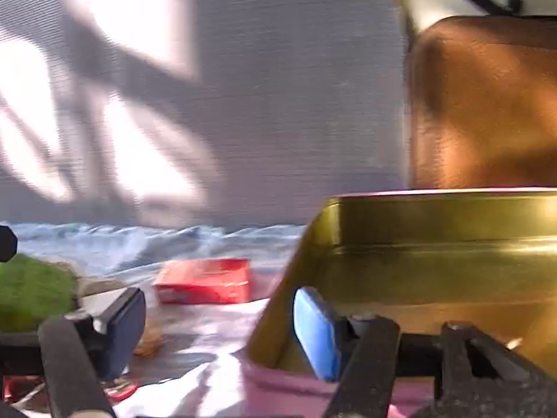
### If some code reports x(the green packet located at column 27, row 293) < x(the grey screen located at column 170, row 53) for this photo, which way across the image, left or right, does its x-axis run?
Right

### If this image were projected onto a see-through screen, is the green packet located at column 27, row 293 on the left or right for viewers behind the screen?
Right

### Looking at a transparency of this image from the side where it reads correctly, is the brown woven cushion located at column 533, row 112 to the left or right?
Right

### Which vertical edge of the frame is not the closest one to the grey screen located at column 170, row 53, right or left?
Right

